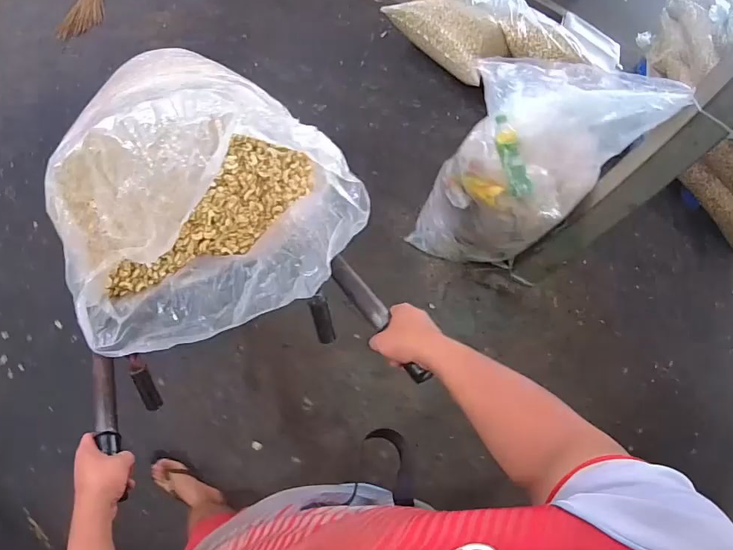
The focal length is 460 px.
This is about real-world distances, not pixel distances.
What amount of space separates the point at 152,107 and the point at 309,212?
0.290 meters

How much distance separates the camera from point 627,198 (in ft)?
4.051

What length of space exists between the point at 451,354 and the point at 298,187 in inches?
16.67

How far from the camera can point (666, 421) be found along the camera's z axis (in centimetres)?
172.1

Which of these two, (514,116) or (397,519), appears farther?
(514,116)

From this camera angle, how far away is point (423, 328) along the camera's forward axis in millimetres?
593

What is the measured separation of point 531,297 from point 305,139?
4.925ft

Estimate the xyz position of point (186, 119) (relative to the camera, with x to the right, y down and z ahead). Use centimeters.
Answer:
(-21.8, -20.0, 52.1)

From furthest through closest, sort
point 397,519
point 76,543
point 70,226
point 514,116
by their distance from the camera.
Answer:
1. point 514,116
2. point 70,226
3. point 76,543
4. point 397,519

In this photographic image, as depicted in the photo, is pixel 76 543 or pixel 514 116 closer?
pixel 76 543

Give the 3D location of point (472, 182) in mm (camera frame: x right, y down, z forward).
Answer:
(305, -261, 1266)

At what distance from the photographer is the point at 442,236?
68.43 inches

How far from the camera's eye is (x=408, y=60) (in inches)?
85.99

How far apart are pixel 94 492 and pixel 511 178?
1119 mm

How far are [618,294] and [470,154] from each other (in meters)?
1.196

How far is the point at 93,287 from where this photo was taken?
676mm

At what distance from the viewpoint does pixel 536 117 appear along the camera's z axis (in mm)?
1120

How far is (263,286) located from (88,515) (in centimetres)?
40.9

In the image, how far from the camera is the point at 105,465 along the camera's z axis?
46.3 cm

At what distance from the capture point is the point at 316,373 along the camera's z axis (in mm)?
1545

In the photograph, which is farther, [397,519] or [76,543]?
[76,543]

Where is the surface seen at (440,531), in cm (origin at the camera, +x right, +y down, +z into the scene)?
(4.6, 14.1, 22.6)

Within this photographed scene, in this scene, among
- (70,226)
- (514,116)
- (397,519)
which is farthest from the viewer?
(514,116)
